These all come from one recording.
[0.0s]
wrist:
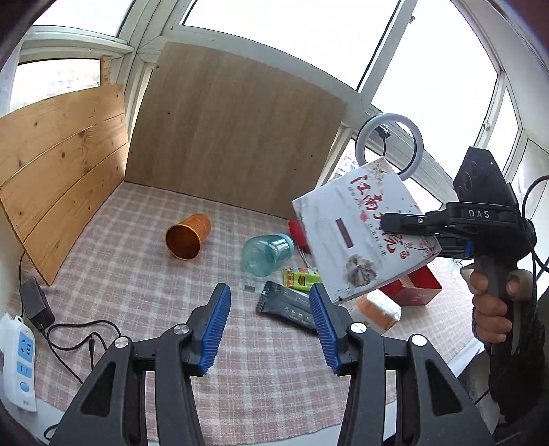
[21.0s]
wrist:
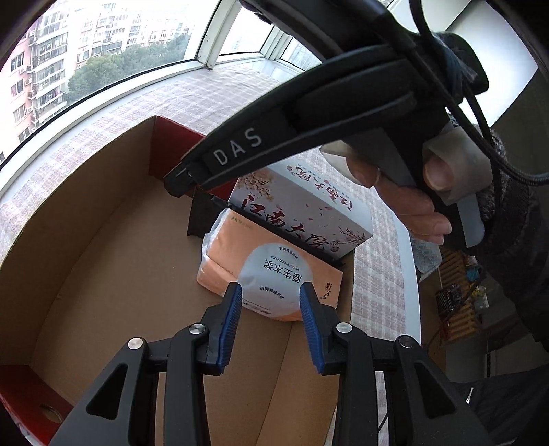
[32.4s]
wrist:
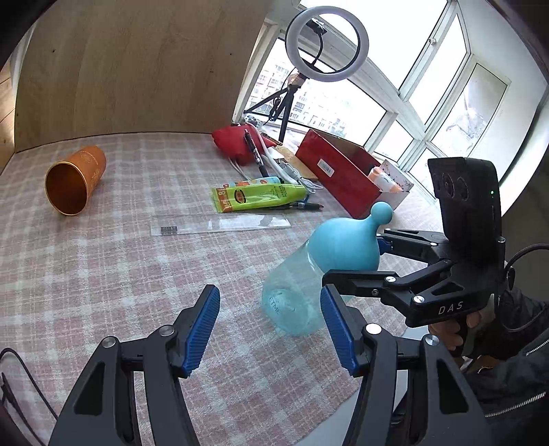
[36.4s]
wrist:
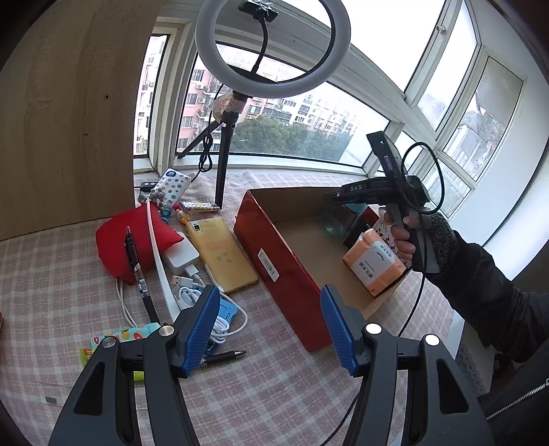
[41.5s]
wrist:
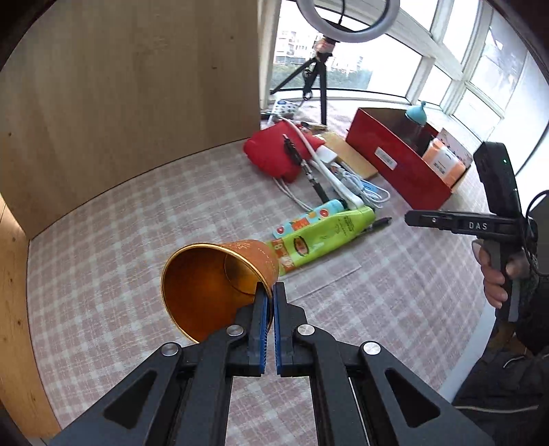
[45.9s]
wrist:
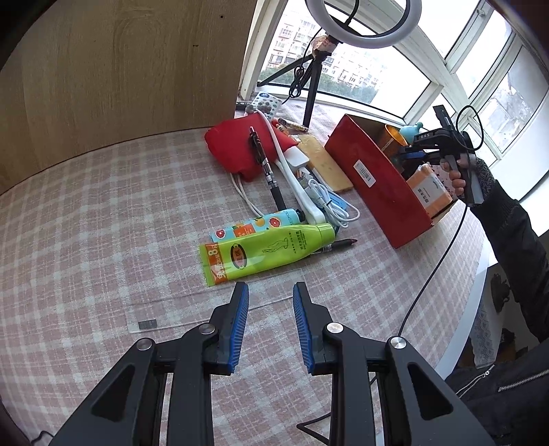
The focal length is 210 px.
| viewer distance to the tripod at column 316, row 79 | 34.5 centimetres. |
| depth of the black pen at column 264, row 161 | 26.6 centimetres. |
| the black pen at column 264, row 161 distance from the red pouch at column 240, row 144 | 4.3 centimetres. |
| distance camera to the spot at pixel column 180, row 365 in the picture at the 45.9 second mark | 5.5 centimetres. |
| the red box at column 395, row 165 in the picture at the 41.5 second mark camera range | 33.3 centimetres. |
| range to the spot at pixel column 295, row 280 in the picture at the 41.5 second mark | 24.6 centimetres. |
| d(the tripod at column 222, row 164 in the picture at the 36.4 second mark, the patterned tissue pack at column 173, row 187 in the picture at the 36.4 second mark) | 10.1 centimetres. |
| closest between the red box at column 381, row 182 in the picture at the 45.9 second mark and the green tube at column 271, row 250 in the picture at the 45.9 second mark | The green tube. |
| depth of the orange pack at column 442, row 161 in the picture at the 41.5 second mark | 36.7 centimetres. |
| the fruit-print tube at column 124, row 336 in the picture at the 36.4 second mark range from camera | 17.6 centimetres. |
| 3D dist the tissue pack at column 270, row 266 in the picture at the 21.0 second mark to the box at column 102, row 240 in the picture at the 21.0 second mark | 18.2 centimetres. |
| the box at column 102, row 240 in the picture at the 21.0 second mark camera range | 17.3 centimetres. |
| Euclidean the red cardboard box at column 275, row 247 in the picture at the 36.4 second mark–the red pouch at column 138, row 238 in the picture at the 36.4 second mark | 18.6 centimetres. |
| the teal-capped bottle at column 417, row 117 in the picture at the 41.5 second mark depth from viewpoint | 39.8 centimetres. |
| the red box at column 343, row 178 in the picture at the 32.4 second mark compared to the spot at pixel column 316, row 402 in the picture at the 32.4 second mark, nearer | The spot at pixel column 316, row 402 in the picture at the 32.4 second mark. |
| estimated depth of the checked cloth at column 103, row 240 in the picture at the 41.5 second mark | 23.9 centimetres. |
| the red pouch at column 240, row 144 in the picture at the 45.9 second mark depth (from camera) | 26.8 centimetres. |
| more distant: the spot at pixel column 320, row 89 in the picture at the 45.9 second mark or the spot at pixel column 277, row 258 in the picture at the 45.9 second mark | The spot at pixel column 320, row 89 in the picture at the 45.9 second mark. |
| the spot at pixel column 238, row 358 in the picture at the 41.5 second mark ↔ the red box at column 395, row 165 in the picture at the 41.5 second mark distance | 40.2 centimetres. |
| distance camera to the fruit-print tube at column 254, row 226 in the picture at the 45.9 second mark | 23.9 centimetres. |
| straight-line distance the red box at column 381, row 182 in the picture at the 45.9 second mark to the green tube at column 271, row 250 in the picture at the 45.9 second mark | 22.2 centimetres. |
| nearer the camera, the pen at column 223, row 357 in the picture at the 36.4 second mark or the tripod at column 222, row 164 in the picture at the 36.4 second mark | The pen. |
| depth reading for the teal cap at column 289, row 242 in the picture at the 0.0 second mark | 44.0 centimetres. |
